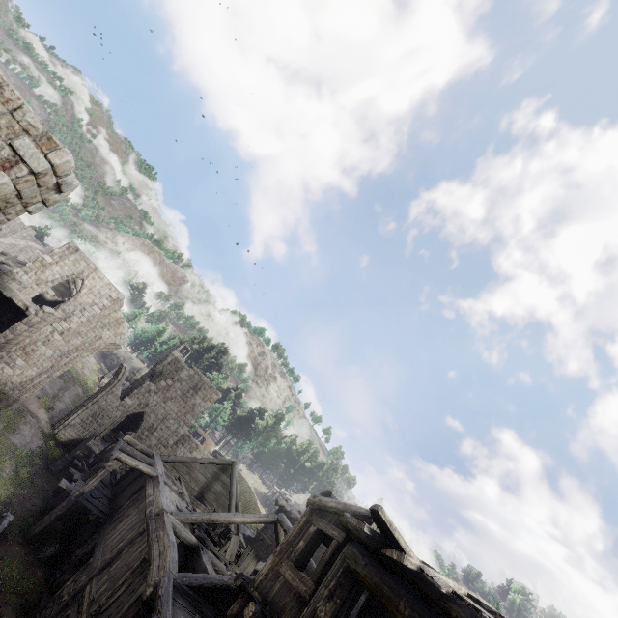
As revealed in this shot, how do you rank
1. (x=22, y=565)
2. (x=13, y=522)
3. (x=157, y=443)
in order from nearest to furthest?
(x=22, y=565)
(x=13, y=522)
(x=157, y=443)

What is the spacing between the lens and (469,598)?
593 centimetres

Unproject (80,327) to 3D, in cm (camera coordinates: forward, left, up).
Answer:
(2588, 1912, -158)

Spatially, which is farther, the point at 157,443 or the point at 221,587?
the point at 157,443

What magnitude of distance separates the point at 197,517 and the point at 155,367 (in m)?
21.1

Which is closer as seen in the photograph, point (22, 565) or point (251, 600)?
point (251, 600)

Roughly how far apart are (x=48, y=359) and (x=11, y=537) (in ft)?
46.8

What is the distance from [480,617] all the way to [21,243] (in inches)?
2701

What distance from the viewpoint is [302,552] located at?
314 inches

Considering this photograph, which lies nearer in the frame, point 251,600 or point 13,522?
point 251,600

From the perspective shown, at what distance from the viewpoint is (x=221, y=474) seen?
77.4 ft

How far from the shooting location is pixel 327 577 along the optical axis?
6.76 metres

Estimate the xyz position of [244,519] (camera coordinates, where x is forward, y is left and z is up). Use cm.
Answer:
(1502, 312, -1021)

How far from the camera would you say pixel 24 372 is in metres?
23.9

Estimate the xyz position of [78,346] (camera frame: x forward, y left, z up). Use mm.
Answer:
(25828, 19250, -3107)

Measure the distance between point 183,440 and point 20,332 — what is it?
16441mm

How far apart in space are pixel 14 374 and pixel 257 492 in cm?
5152

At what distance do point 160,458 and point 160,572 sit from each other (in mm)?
13198

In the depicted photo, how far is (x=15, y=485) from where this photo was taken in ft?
55.6

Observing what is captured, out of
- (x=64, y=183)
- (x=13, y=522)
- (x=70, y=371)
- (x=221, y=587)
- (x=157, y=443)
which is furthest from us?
(x=70, y=371)

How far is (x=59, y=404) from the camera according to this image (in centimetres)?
2886

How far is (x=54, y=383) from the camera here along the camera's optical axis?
3153 cm

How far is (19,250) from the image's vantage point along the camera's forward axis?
167 feet
